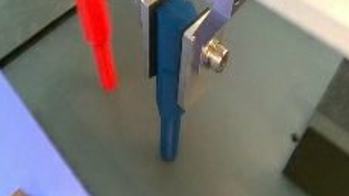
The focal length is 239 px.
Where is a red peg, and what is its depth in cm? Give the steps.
Location: (93, 15)
Opposite edges: (79, 17), (108, 12)
Apparent size = sqrt((108 - 79)^2 + (17 - 12)^2) = 29 px
Physical size ≈ 2.3 cm
Depth = focal length * physical size / apparent size = 239 * 2.3 / 29 = 19.0 cm
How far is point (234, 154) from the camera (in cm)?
19.9
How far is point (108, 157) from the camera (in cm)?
20.4
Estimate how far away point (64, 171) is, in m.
0.138
